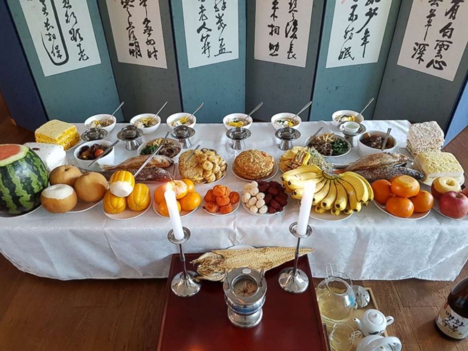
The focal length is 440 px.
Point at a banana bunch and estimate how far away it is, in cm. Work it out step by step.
Pixel: (330, 189)
Edge pixels: (281, 178), (372, 199)
Apparent size = √((372 - 281)² + (199 - 178)²) = 93 px
Real size ≈ 29.2 cm
Depth = focal length × real size / apparent size = 440 × 29.2 / 93 = 138.2 cm
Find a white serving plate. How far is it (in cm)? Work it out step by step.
Pixel: (410, 218)
Edge pixels: (372, 201), (426, 216)
Apparent size = √((426 - 372)² + (216 - 201)²) = 56 px
Real size ≈ 17.1 cm
Depth = focal length × real size / apparent size = 440 × 17.1 / 56 = 134.4 cm
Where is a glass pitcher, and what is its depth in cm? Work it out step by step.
Pixel: (335, 296)
Edge pixels: (333, 264), (336, 322)
Apparent size = √((336 - 333)² + (322 - 264)²) = 58 px
Real size ≈ 17.8 cm
Depth = focal length × real size / apparent size = 440 × 17.8 / 58 = 135.0 cm
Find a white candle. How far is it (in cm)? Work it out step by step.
Pixel: (173, 212)
Edge pixels: (167, 183), (179, 239)
Apparent size = √((179 - 167)² + (239 - 183)²) = 57 px
Real size ≈ 14.6 cm
Depth = focal length × real size / apparent size = 440 × 14.6 / 57 = 112.7 cm
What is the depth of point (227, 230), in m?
1.358
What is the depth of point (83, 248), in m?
1.433
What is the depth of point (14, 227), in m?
1.361
